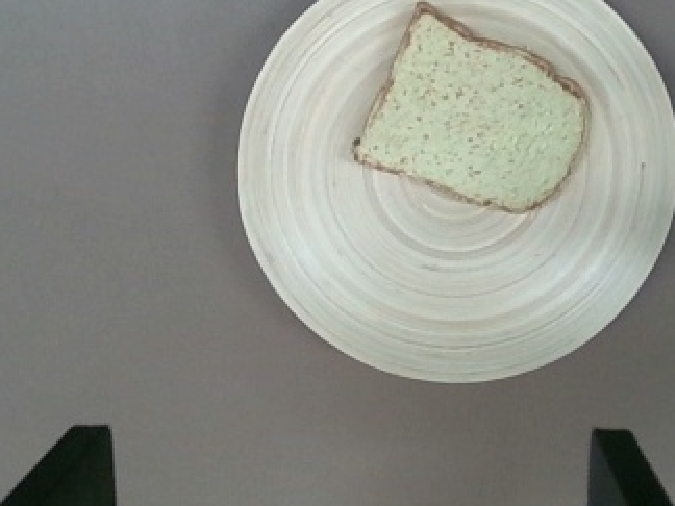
1. Find the plate. Give the pixel, then the depth in millimetres.
(417, 290), 596 millimetres
2. Checking: how far is the spot at (115, 417) from my camera right now?
around 673 millimetres
3. What's the depth to the bread at pixel (473, 113)?
around 539 millimetres
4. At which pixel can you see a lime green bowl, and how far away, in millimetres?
not visible
5. Now find how far the spot at (323, 400) is from the spot at (490, 55).
around 303 millimetres
